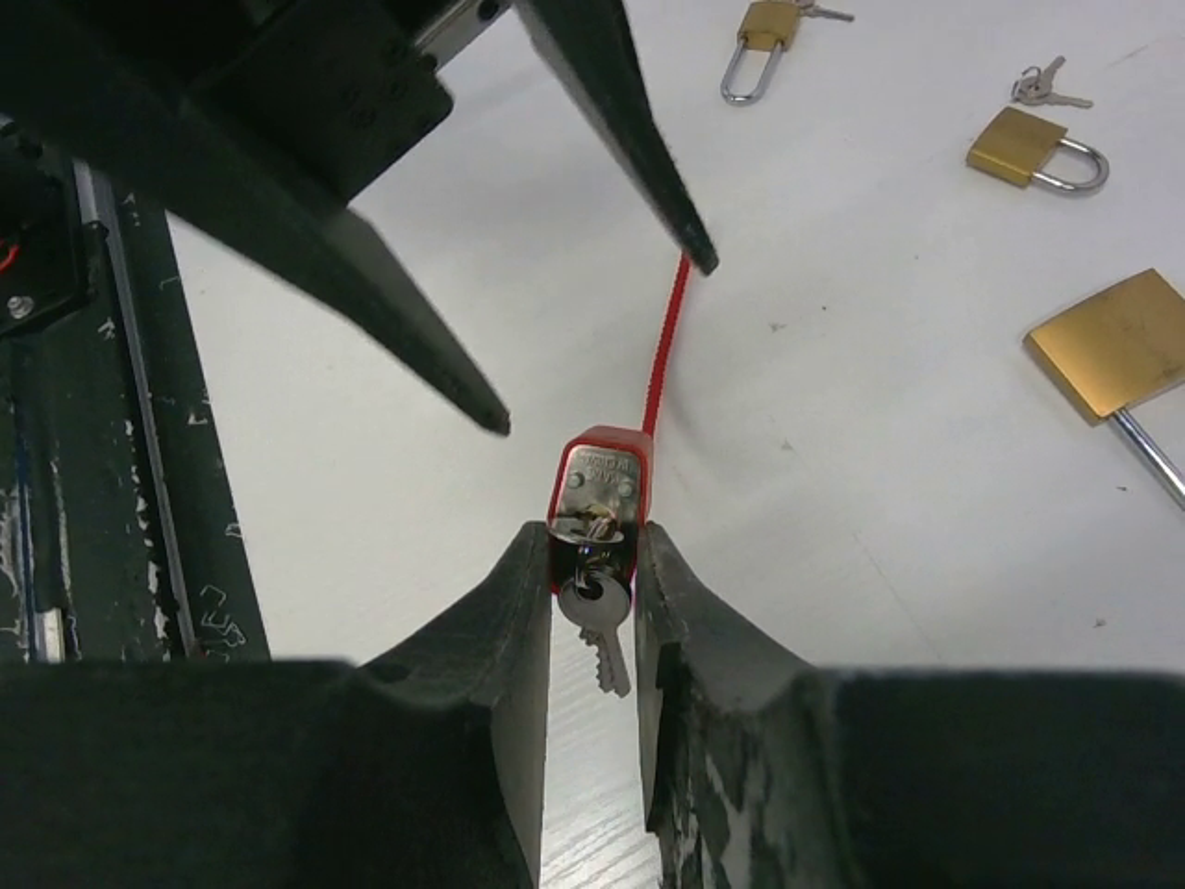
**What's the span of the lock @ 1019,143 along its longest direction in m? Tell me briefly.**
I'd guess 0.059 m.

